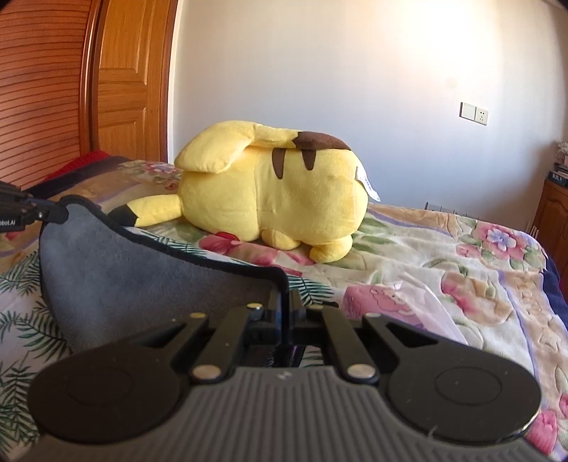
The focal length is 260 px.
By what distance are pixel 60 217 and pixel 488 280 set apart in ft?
2.229

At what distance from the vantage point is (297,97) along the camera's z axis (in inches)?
51.61

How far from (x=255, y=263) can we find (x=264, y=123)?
1229 mm

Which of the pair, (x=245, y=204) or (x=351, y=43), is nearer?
(x=245, y=204)

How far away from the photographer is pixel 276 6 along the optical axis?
109.7 centimetres

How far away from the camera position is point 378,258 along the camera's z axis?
1.538 ft

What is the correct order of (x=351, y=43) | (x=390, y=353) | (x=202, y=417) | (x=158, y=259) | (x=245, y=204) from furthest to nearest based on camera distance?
(x=351, y=43) > (x=245, y=204) > (x=158, y=259) > (x=390, y=353) > (x=202, y=417)

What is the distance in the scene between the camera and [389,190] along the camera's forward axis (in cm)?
134.3

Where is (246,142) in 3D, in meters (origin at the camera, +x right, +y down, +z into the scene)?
(-0.071, -0.163, 0.455)

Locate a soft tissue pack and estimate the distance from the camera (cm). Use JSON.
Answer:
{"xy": [401, 306], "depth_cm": 23.8}

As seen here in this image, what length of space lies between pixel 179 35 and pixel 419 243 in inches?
75.38

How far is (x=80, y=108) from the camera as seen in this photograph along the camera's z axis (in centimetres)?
59.7

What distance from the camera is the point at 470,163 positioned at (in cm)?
110.5

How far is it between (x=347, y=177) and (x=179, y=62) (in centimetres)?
169.2

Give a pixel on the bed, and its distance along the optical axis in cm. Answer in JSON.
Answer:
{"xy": [444, 249], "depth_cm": 51.8}

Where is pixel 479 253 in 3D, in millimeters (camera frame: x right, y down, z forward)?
(467, 50, 506)

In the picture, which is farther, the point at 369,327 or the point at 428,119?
the point at 428,119

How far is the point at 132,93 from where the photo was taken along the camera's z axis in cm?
123.8

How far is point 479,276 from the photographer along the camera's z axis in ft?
1.397
